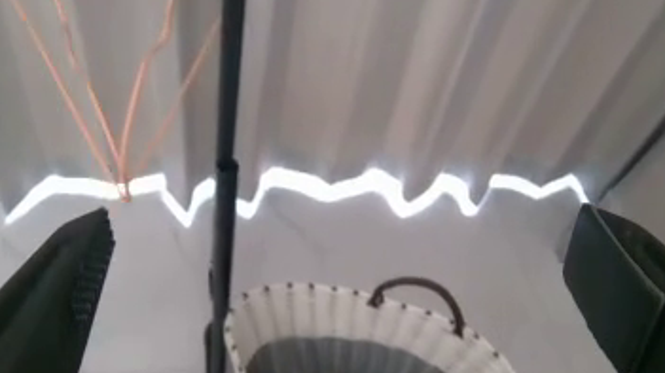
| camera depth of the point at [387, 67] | 136.2 centimeters. |
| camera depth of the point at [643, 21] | 134.9 centimeters. |
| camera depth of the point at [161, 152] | 143.3 centimeters. |
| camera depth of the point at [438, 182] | 165.5 centimeters. |
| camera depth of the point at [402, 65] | 136.6 centimeters. |
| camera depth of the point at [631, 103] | 154.1 centimeters. |
